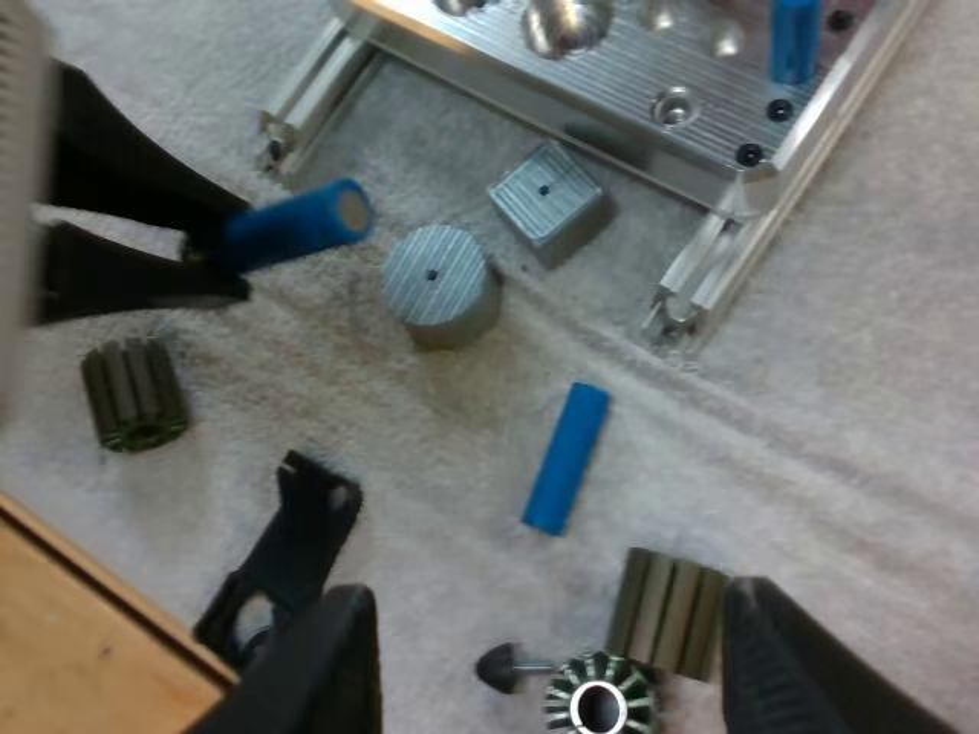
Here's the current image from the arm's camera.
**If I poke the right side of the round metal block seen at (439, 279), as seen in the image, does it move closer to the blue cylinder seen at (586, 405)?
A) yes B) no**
B) no

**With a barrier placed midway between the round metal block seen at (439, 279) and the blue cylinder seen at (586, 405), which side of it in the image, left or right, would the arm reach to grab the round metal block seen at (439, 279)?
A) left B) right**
A) left

